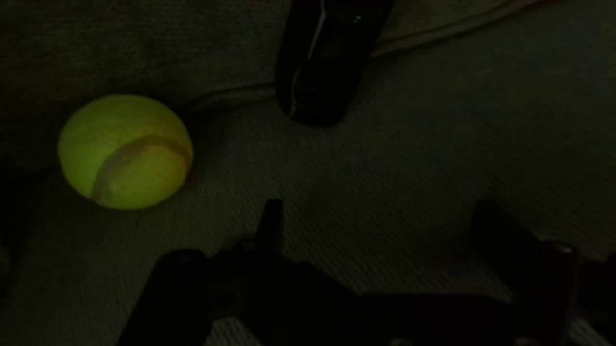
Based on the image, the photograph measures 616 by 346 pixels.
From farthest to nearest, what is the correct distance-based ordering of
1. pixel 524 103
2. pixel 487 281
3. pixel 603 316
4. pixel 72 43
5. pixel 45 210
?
pixel 45 210, pixel 524 103, pixel 72 43, pixel 487 281, pixel 603 316

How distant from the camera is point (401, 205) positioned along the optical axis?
171 millimetres

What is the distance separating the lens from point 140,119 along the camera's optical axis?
170 mm

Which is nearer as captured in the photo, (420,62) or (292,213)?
(292,213)

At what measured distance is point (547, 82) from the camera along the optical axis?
0.629 feet

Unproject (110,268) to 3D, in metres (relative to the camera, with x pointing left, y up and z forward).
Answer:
(0.105, -0.049, 0.185)

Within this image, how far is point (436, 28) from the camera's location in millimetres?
209

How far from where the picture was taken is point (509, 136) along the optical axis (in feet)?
0.590

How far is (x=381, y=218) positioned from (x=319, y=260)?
3.5 cm

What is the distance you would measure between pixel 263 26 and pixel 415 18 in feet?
0.286

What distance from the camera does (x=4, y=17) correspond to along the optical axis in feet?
0.492

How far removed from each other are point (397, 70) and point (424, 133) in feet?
0.168

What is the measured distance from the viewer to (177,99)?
200 mm

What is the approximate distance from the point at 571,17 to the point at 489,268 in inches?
6.60

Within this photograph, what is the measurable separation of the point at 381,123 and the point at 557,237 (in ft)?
0.325

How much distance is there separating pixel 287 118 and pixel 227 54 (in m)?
0.053

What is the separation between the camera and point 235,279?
0.366 ft

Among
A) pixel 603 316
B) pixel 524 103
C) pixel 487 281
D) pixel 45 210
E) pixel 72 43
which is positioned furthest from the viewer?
pixel 45 210

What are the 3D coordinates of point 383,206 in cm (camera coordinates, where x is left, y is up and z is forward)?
(-3.6, -1.6, 17.2)

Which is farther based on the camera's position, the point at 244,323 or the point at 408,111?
the point at 408,111

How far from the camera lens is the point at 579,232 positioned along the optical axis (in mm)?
146

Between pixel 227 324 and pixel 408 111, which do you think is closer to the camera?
pixel 227 324

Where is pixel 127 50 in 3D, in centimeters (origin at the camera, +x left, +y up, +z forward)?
(8.9, 6.1, 17.3)
